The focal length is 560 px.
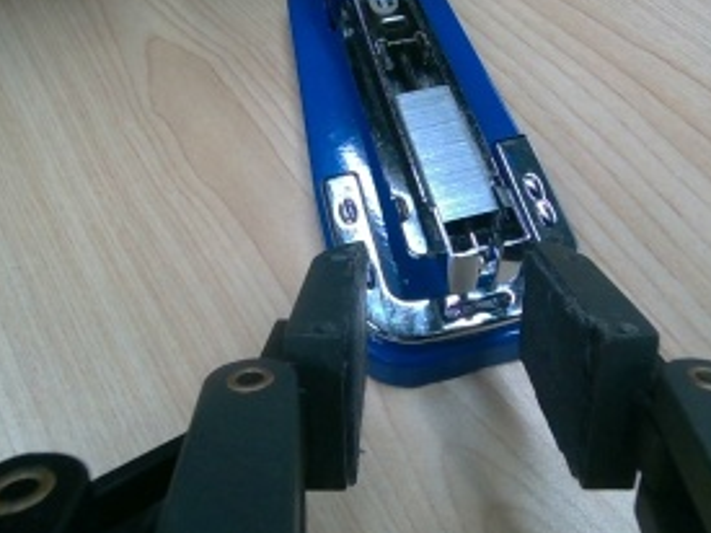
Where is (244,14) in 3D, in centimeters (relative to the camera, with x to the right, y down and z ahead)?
(-3.8, -8.7, 19.6)

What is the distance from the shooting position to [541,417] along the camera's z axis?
0.122m

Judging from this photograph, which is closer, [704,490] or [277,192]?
[704,490]

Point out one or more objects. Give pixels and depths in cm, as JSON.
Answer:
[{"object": "stapler", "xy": [412, 184], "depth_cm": 12.4}]

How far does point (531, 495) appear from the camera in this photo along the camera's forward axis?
0.115m

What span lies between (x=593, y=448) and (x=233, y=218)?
0.113 metres

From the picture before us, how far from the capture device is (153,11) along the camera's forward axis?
0.658 feet

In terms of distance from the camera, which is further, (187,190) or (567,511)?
(187,190)

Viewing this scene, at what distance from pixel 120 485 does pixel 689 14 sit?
207 mm

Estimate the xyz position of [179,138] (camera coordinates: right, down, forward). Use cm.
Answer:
(-5.2, -3.8, 17.2)

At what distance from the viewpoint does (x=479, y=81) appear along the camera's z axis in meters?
0.156

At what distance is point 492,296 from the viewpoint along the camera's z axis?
0.120m

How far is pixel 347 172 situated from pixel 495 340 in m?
0.055

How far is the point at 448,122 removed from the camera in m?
0.123

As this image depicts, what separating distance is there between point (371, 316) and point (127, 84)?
12.0cm

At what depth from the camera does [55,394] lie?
0.138m

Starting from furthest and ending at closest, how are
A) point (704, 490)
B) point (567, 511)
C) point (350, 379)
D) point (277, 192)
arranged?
point (277, 192)
point (567, 511)
point (350, 379)
point (704, 490)

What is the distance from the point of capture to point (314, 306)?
82 millimetres
